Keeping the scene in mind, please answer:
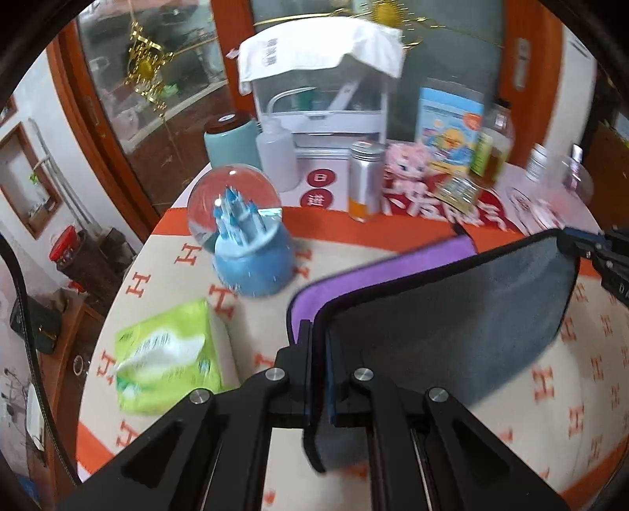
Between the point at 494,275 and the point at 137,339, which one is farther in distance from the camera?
the point at 137,339

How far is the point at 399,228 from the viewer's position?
1.114ft

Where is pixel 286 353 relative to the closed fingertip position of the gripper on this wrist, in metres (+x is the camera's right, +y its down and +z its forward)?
(-0.011, 0.002, -0.033)

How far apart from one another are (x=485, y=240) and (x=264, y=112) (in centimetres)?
42.0

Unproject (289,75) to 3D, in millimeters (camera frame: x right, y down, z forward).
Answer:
(-42, -345, 336)

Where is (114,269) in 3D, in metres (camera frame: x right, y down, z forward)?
(-1.172, 0.018, 1.081)

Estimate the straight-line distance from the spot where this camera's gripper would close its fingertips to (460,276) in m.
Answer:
0.102

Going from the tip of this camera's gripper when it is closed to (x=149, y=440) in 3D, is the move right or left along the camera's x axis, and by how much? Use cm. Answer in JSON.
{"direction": "left", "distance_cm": 4.6}

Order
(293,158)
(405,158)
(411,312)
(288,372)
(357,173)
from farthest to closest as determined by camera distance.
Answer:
1. (293,158)
2. (405,158)
3. (357,173)
4. (411,312)
5. (288,372)

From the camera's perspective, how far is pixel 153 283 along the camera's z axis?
319 mm

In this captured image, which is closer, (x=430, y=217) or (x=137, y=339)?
(x=137, y=339)

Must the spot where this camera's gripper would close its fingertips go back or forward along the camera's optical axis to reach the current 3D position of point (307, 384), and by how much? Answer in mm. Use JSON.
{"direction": "back", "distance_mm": 51}

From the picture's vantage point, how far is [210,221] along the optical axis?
219mm

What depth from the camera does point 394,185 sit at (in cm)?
38.7

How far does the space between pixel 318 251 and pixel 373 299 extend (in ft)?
0.658

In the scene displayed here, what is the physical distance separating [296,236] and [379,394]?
0.292 meters

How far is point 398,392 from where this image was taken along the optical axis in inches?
2.77

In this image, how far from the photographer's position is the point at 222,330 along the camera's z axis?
0.244m

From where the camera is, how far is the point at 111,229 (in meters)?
1.004

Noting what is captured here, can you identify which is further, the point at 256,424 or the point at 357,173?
the point at 357,173

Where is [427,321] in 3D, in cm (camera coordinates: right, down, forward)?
(7.0, 3.4, 13.3)

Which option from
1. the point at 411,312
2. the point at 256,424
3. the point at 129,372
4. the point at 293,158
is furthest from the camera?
the point at 293,158

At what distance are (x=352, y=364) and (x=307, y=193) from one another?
35.9 centimetres

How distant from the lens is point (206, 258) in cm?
33.7

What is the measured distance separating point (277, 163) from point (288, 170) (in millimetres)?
26

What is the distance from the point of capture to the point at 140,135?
30.74 inches

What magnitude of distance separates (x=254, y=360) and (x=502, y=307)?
24.1 centimetres
